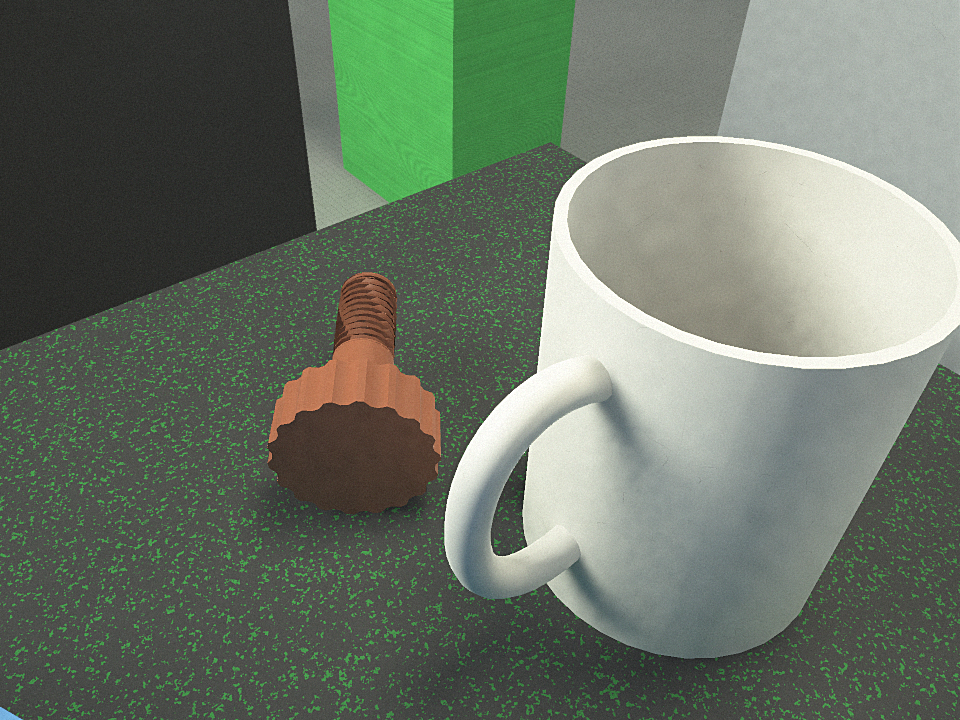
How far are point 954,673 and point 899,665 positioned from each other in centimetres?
1.4

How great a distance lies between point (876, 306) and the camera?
0.198m

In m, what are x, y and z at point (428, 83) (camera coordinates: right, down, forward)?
(-0.096, -0.515, 1.510)

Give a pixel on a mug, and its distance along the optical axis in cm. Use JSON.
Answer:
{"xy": [696, 426], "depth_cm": 15.6}

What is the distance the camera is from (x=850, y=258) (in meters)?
0.203

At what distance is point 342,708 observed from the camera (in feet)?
0.652

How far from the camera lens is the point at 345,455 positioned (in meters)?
0.224

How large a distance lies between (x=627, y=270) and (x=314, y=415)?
0.094m

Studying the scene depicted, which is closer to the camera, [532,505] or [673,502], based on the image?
[673,502]

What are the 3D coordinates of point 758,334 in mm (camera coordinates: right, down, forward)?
(81, -7, 235)

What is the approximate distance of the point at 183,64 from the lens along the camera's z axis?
58.0 cm

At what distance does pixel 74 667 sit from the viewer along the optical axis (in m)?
0.204

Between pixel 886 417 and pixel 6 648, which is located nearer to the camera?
pixel 886 417

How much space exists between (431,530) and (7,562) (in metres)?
0.118

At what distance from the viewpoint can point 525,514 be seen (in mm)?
234

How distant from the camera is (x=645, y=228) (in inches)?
8.55

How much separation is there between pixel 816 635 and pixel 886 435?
0.259ft

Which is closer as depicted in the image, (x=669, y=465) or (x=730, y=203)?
(x=669, y=465)
